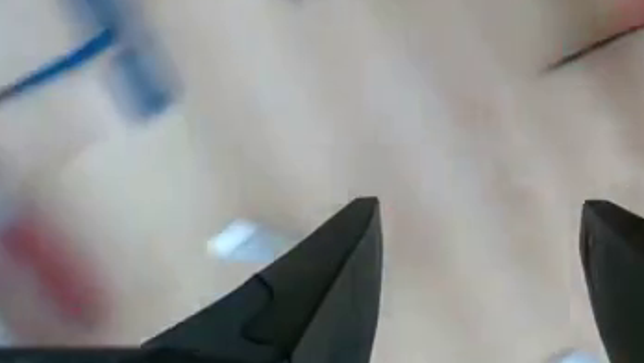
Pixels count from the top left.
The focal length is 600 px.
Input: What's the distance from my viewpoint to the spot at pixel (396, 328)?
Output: 29.0 cm
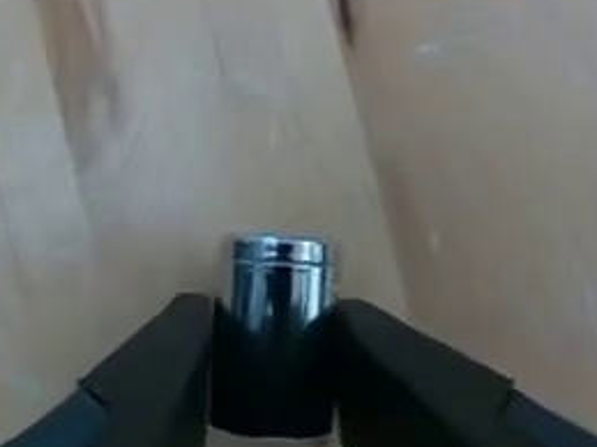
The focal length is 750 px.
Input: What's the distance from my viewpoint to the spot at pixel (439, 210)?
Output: 11.2 cm
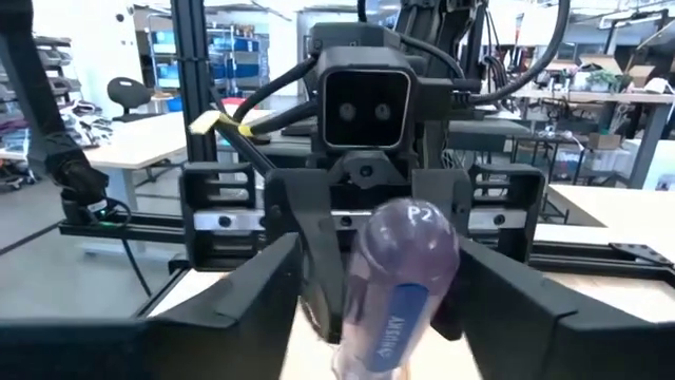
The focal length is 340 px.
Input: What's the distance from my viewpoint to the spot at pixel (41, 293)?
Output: 170.6 cm
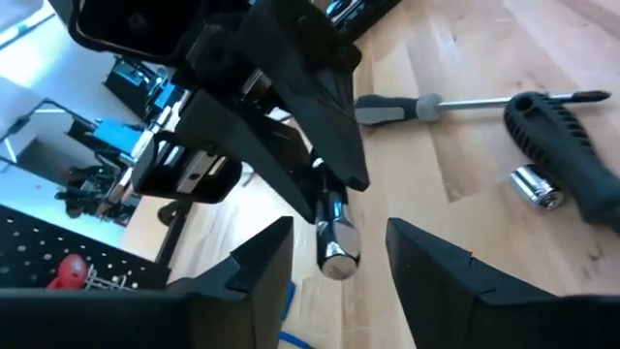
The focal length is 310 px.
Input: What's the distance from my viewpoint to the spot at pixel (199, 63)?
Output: 14.6 cm
